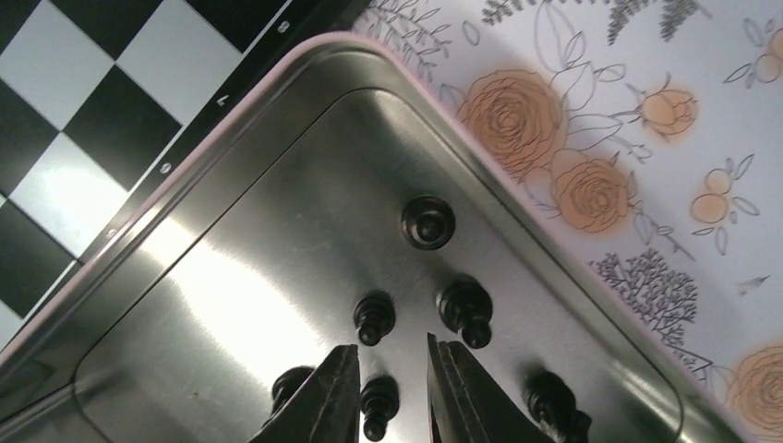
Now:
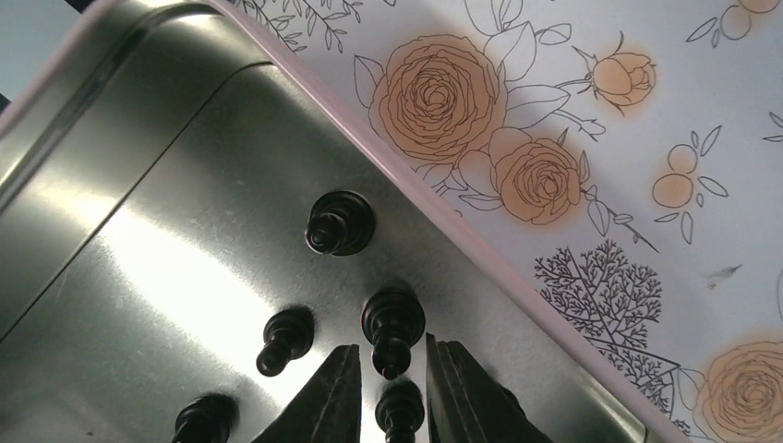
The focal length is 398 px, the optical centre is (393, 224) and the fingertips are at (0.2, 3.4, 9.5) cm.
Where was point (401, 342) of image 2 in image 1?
[484, 320]
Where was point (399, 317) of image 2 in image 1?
[474, 302]
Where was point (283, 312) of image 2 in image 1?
[370, 297]
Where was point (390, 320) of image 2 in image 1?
[466, 304]
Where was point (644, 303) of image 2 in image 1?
[681, 305]
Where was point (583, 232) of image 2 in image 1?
[628, 240]
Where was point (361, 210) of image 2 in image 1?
[446, 213]
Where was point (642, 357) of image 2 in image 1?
[678, 353]
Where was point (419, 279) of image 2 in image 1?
[489, 273]
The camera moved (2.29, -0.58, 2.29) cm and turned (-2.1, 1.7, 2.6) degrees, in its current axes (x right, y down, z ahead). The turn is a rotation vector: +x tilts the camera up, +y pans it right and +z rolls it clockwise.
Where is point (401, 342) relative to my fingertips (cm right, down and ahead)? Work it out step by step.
In image 1: (484, 320)
Lens distortion: small
With the camera's turn undone = (484, 320) rotated by (2.1, -1.7, -2.6) degrees = (475, 300)
Shift in x = 475 - 401 = 74 px
Pixels from centre = 475 - 393 = 82 px
Depth = (focal length × move right - pixels from centre × move ahead) / shift = (398 × 2.29 - 82 × 2.29) / 74 = (911.42 - 187.78) / 74 = 723.64 / 74 = 9.8 cm
Right of the camera = (x - centre x) × depth / focal length = (401 - 393) × 9.8 / 398 = 0.2 cm
Down from the camera = (y - centre y) × depth / focal length = (342 - 224) × 9.8 / 398 = 2.9 cm
From the fingertips = (right, down, depth) - fingertips = (0.2, 2.9, 9.8) - (0.2, 3.4, 9.5) = (0.0, -0.5, 0.3) cm
Would the fingertips close on that exact spot? yes
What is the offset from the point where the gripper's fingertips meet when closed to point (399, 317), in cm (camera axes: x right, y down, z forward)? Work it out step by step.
In image 1: (474, 302)
Lens distortion: small
With the camera's turn undone = (474, 302) rotated by (2.1, -1.7, -2.6) degrees = (464, 283)
Shift in x = 464 - 399 = 65 px
Pixels from centre = 464 - 393 = 71 px
Depth = (focal length × move right - pixels from centre × move ahead) / shift = (398 × 2.29 - 71 × 2.29) / 65 = (911.42 - 162.59) / 65 = 748.83 / 65 = 11.5 cm
Right of the camera = (x - centre x) × depth / focal length = (399 - 393) × 11.5 / 398 = 0.2 cm
Down from the camera = (y - centre y) × depth / focal length = (317 - 224) × 11.5 / 398 = 2.7 cm
From the fingertips = (right, down, depth) - fingertips = (0.2, 2.7, 11.5) - (0.2, 3.4, 9.5) = (0.0, -0.7, 2.0) cm
Would the fingertips close on that exact spot? no
